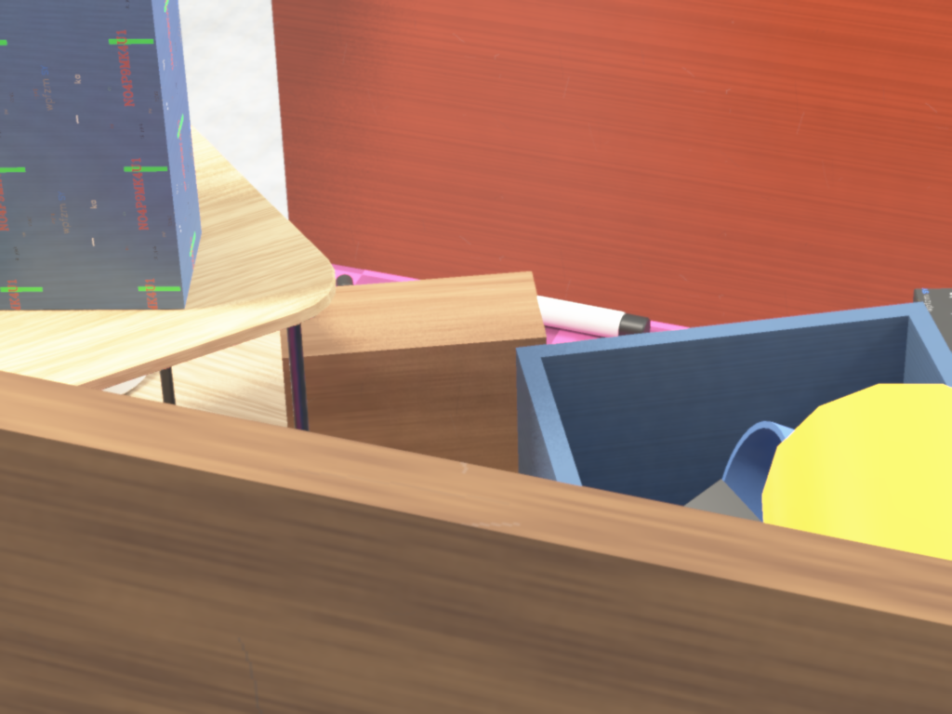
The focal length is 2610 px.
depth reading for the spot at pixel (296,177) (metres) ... 1.86
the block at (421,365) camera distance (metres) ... 1.31
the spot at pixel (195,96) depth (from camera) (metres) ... 3.10
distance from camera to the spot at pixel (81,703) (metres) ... 0.62
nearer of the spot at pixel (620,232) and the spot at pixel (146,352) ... spot at pixel (146,352)
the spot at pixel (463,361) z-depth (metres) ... 1.31
